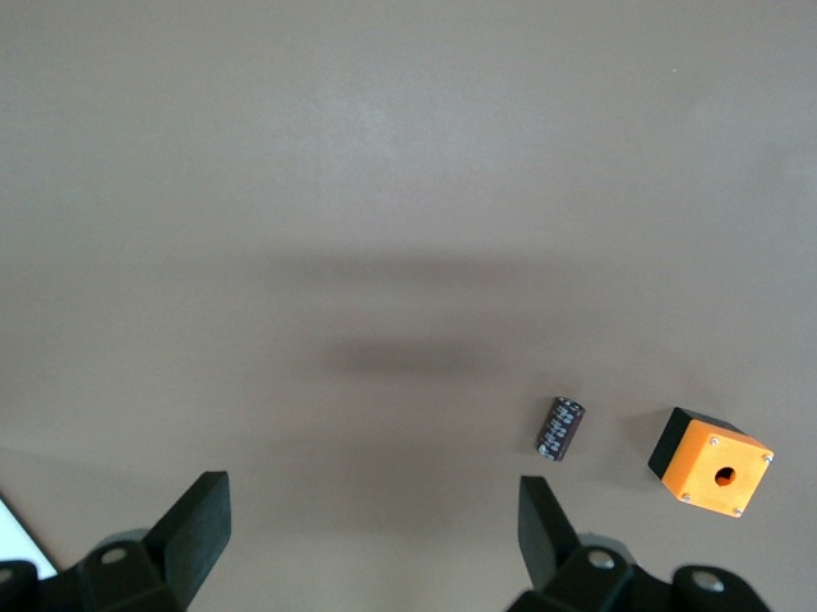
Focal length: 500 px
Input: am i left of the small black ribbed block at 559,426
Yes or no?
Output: Yes.
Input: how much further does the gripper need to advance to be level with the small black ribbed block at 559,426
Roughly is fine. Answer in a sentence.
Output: The axial distance from the jaws to the small black ribbed block at 559,426 is 13 inches.
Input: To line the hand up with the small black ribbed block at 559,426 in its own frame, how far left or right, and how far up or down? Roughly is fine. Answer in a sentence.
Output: Aligning the claw with the small black ribbed block at 559,426 in the gripper's frame takes 7 inches to the right and 4 inches down.
